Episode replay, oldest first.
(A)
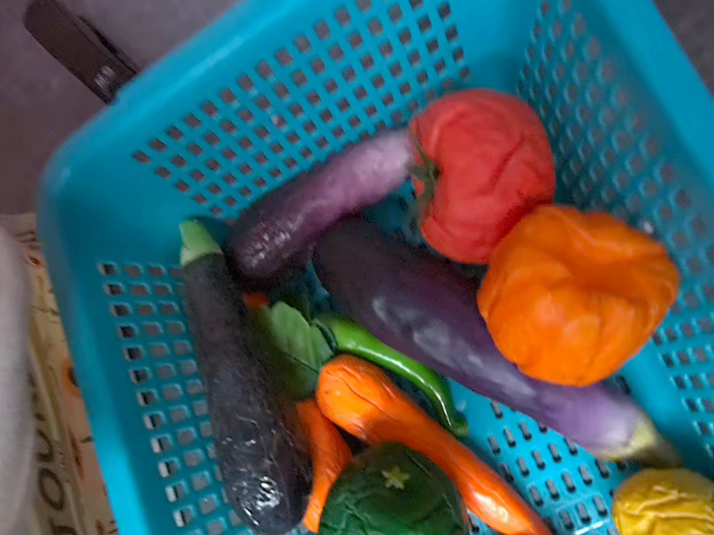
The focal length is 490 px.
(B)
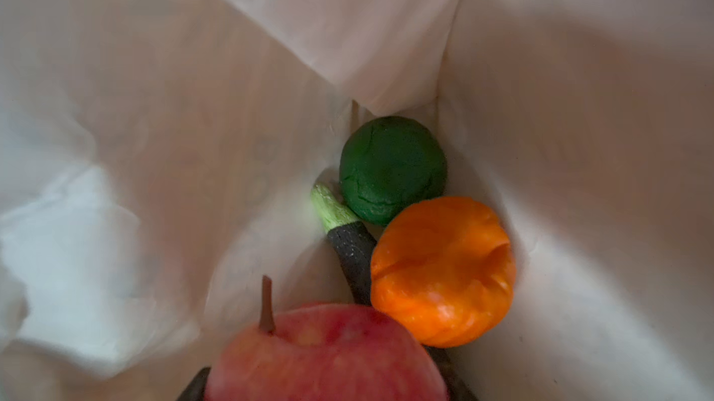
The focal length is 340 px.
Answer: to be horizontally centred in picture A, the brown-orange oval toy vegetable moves left.
